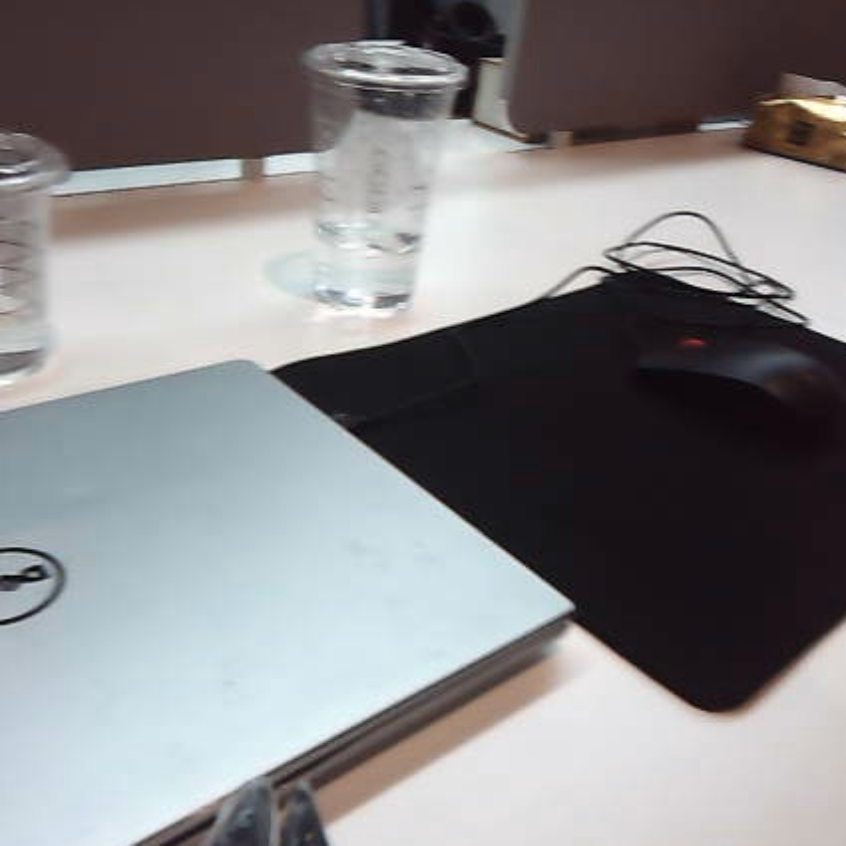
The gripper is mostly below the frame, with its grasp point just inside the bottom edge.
The silver laptop at (46, 624), left of the hand or right of it?
[a] left [b] right
Answer:
[a] left
How far is the dark mouse at (769, 385) displaced sideways from the gripper fingers?
[a] left by 21.5 centimeters [b] right by 21.5 centimeters
Answer:
[b] right by 21.5 centimeters
fingertips to the dark mouse at (769, 385), forward component along the tool axis only?
[a] 37.0 centimeters [b] 70.4 centimeters [c] 133.9 centimeters
Answer:
[a] 37.0 centimeters
